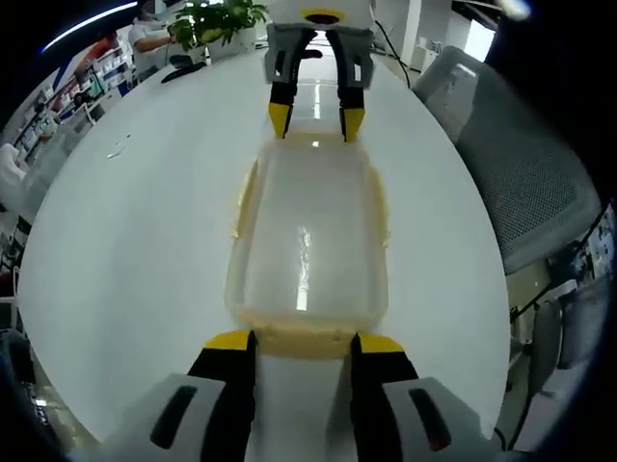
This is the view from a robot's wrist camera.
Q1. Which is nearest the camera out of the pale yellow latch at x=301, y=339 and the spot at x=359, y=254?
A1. pale yellow latch at x=301, y=339

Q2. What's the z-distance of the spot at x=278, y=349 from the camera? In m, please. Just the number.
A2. 0.115

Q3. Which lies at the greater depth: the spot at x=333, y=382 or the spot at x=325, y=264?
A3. spot at x=325, y=264

